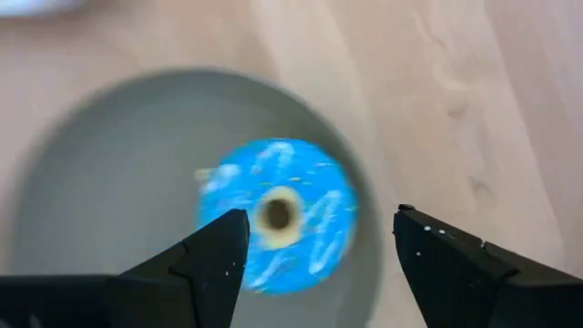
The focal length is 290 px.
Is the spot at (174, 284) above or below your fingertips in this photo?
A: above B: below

B: below

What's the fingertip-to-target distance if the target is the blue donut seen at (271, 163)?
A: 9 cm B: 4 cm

B: 4 cm

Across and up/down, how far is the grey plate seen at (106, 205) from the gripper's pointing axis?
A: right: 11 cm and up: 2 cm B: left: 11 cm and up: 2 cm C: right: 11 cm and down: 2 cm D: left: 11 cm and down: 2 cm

D: left: 11 cm and down: 2 cm

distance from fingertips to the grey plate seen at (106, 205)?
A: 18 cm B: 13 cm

B: 13 cm

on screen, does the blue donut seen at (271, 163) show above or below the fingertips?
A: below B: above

B: above

